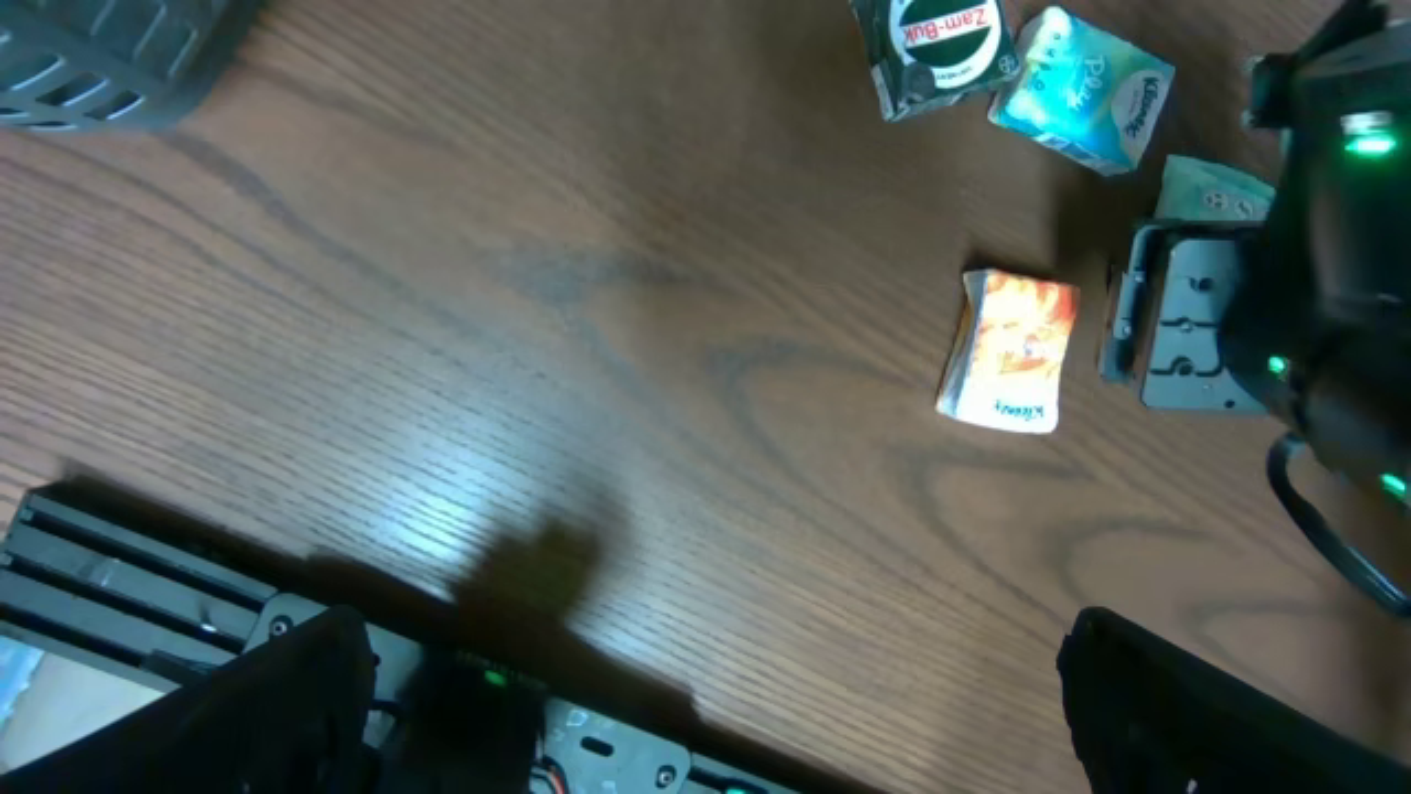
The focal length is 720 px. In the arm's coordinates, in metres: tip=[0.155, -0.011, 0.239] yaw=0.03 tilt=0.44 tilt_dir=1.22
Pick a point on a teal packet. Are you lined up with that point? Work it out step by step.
Teal packet: pixel (1085, 98)
Where the gripper would land: (617, 441)
Offset right in the image ~ 0.217 m
Offset up in the image ~ 0.166 m
Image right, in the arm's axes = (cos(yaw), sin(yaw)) = (cos(0.03), sin(0.03)) = (1.000, 0.030)
Image up, in the arm's axes = (-sin(yaw), cos(yaw)) = (-0.030, 1.000)
Move = offset right * image right + offset up * image up = 0.217 * (1.000, 0.030) + 0.166 * (-0.030, 1.000) = (0.212, 0.173) m
Goal = tip + move = (0.155, -0.011) + (0.212, 0.173) = (0.367, 0.162) m
Length of the move = sqrt(0.212**2 + 0.173**2) = 0.274 m
Lined up (within 0.02 m)? 0.274 >= 0.02, so no
